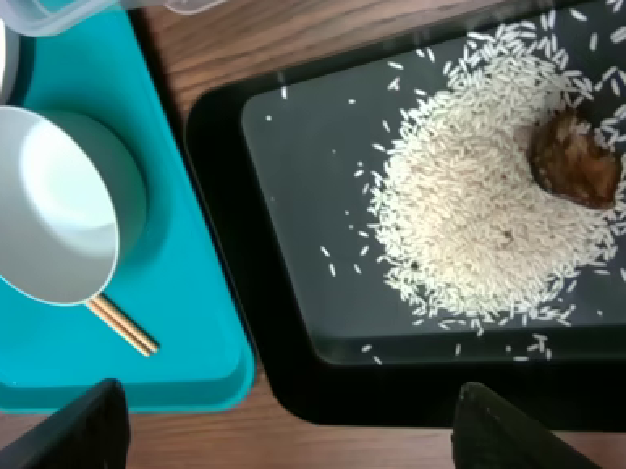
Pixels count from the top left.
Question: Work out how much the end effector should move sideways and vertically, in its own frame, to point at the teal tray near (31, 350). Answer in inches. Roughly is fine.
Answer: left 8 inches, then down 8 inches

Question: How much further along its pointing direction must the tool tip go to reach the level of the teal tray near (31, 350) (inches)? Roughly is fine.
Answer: approximately 11 inches

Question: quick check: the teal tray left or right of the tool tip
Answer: left

